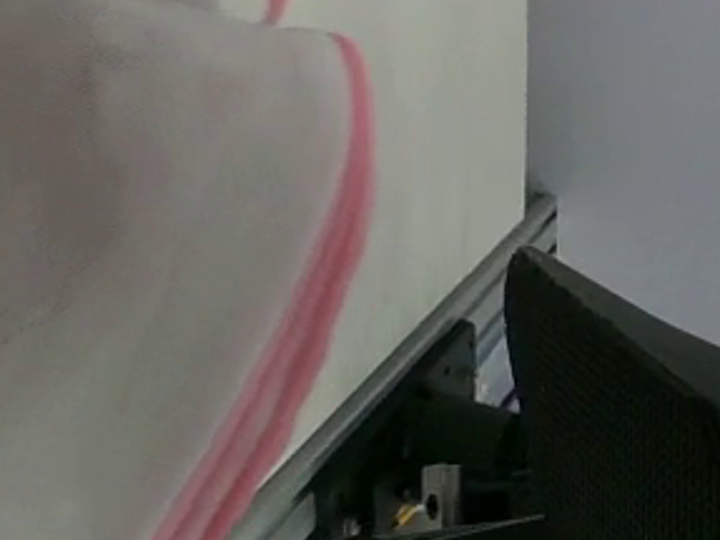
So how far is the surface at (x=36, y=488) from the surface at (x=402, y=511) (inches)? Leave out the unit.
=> 16.9
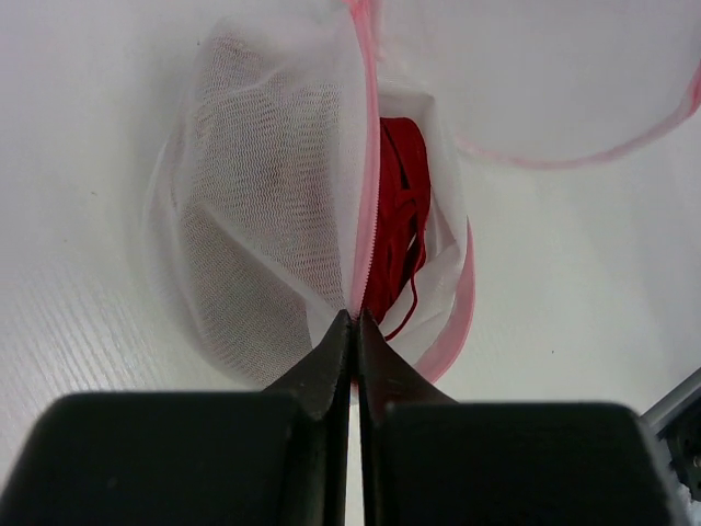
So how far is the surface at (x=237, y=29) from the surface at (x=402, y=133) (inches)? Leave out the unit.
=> 4.4
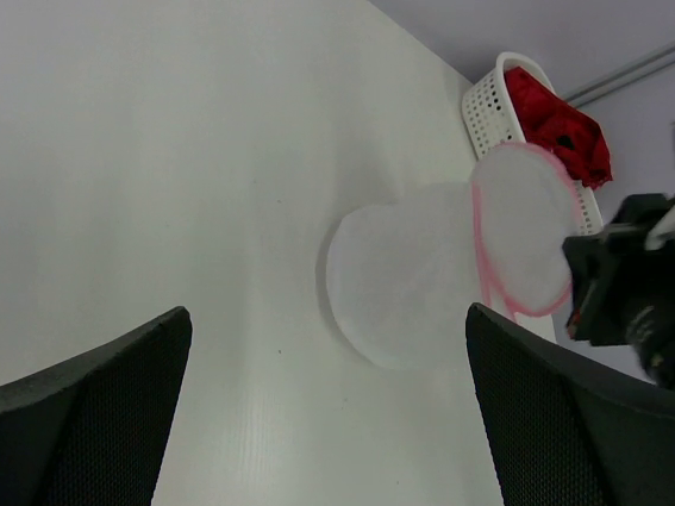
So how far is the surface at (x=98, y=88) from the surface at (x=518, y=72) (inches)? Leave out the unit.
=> 26.0
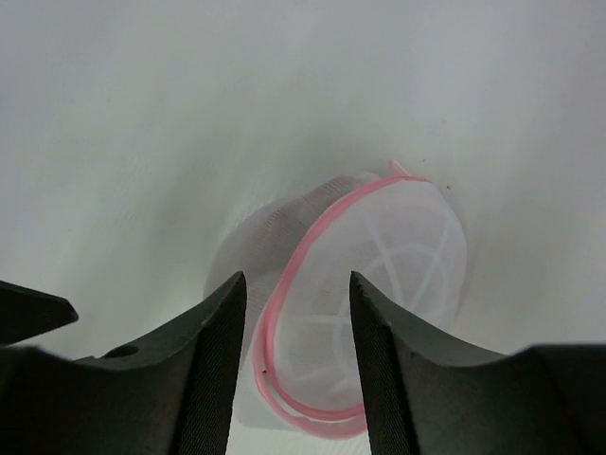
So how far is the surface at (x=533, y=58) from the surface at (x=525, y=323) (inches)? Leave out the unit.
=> 8.2
